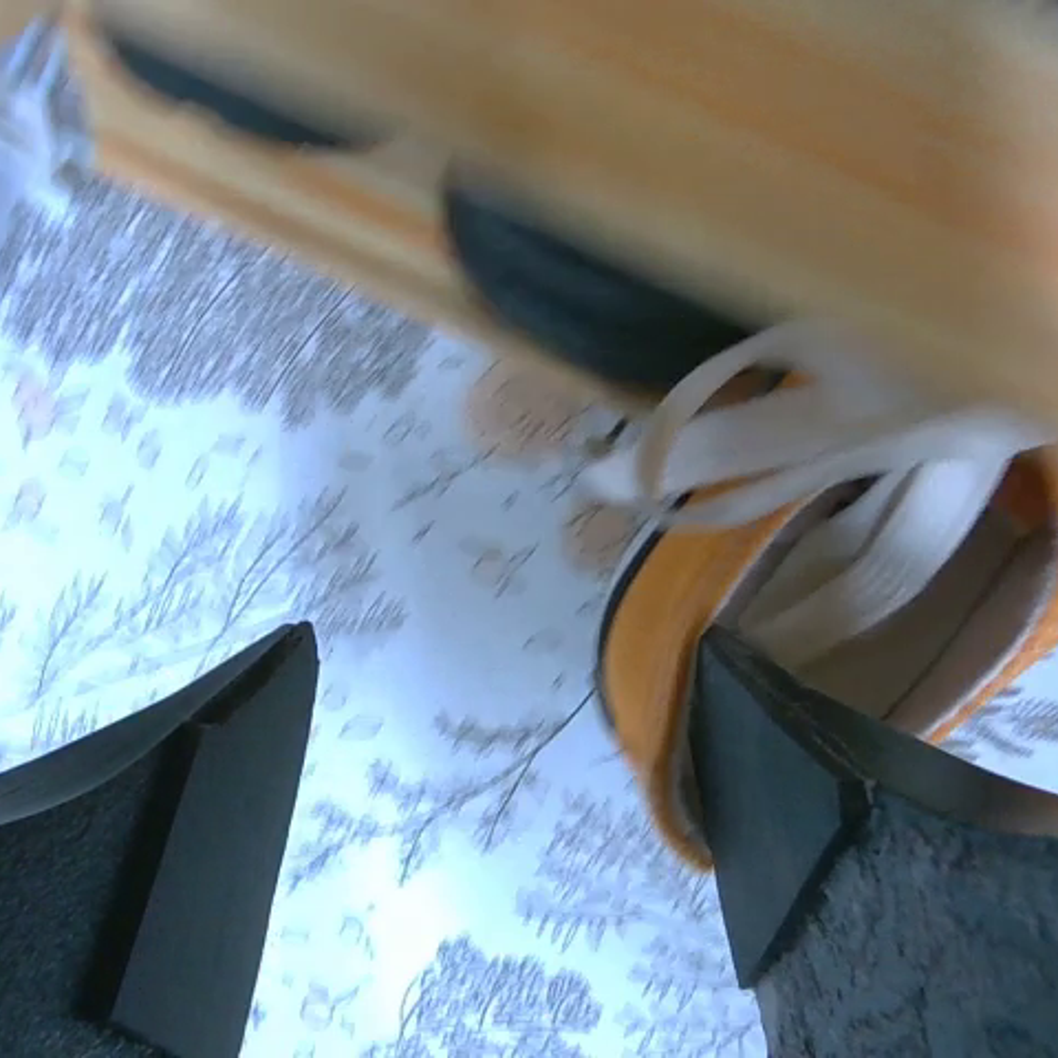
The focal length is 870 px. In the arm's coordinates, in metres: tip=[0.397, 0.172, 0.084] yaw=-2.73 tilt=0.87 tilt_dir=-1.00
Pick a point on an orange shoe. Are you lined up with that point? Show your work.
Orange shoe: pixel (900, 549)
Spot straight below the gripper: (553, 604)
Offset right in the image: about 0.066 m
Offset up in the image: about 0.017 m
Image right, in the arm's axes = (cos(yaw), sin(yaw)) = (cos(-2.73), sin(-2.73)) = (-0.916, -0.400)
Image up, in the arm's axes = (-sin(yaw), cos(yaw)) = (0.400, -0.916)
Move = offset right * image right + offset up * image up = 0.066 * (-0.916, -0.400) + 0.017 * (0.400, -0.916) = (-0.054, -0.042) m
Goal = tip + move = (0.397, 0.172) + (-0.054, -0.042) = (0.343, 0.130) m
Distance to move = sqrt((-0.054)^2 + (-0.042)^2) = 0.068 m
Lined up (within 0.02 m)? 0.068 >= 0.02, so no
